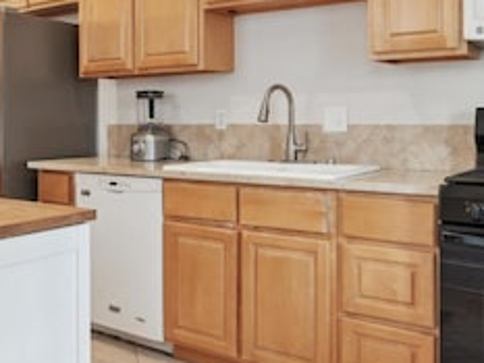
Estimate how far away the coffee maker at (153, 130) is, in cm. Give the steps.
Edge pixels: (156, 89), (149, 162)
Physical size ~ 40.7 cm
Size in pixels = sqrt((156 - 149)**2 + (162 - 89)**2) = 73 px
Focal length ~ 620 px
Depth = focal length * physical size / size in pixels = 620 * 40.7 / 73 = 345.7 cm
